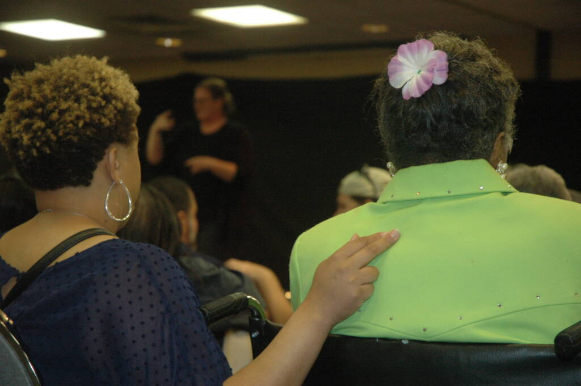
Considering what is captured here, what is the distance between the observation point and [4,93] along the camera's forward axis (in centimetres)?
1154

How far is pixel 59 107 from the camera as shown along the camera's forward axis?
7.57 ft

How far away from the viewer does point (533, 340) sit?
1.84m

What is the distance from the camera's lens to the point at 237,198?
31.4 ft

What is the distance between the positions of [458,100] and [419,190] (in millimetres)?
158

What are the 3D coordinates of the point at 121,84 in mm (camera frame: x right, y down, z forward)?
(-315, -201, 2475)

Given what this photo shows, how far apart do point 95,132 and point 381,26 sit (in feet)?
24.6

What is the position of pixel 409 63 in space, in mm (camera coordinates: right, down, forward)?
(191, -206, 2121)

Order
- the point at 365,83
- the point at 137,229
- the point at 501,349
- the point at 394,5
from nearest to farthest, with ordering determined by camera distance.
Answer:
the point at 501,349 → the point at 137,229 → the point at 394,5 → the point at 365,83

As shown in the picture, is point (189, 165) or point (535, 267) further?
point (189, 165)

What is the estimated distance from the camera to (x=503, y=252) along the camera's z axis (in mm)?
1871

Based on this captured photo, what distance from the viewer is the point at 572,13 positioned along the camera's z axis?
29.0 ft

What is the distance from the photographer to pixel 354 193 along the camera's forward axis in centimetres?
658

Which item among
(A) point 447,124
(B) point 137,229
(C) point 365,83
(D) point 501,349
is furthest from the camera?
(C) point 365,83

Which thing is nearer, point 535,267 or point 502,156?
point 535,267

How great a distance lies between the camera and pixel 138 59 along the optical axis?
43.6 ft

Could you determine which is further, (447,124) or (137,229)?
(137,229)

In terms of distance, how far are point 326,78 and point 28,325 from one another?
9.82 m

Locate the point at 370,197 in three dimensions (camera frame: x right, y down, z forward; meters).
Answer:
(0.40, 0.02, 6.58)

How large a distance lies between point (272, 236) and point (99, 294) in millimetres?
9002

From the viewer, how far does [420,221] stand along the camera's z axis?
2053 mm

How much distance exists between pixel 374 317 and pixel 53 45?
9.29 metres

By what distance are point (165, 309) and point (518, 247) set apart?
59cm
